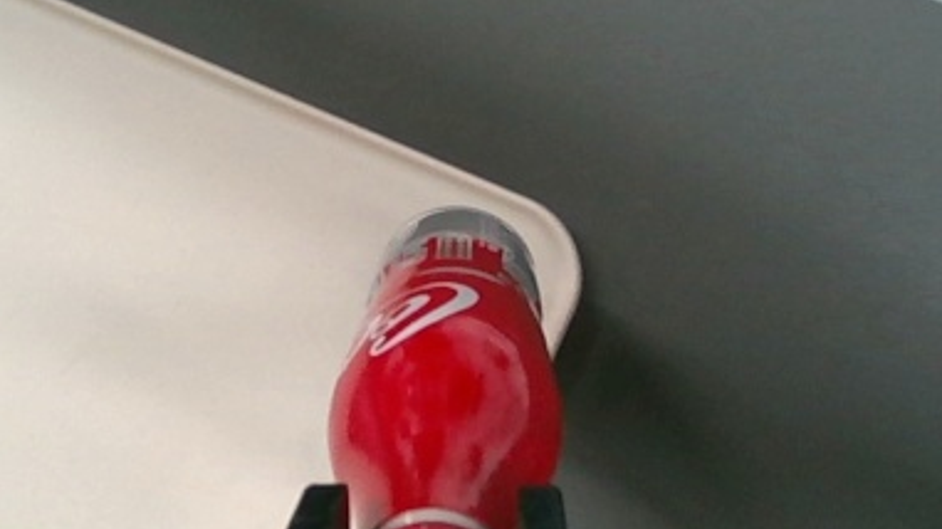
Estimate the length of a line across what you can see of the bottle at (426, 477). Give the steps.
Real size ≈ 3.8 cm
Opposite edges: (337, 477), (550, 477)
Size in pixels = 550 - 337 = 213 px
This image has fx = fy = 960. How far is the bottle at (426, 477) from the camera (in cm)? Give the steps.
Distance = focal length * real size / size in pixels = 960 * 3.8 / 213 = 17.1 cm
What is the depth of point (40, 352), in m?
0.424
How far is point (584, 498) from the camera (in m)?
0.383
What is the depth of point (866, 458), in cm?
37.0
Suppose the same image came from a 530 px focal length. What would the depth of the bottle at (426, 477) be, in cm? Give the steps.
Distance = focal length * real size / size in pixels = 530 * 3.8 / 213 = 9.5 cm
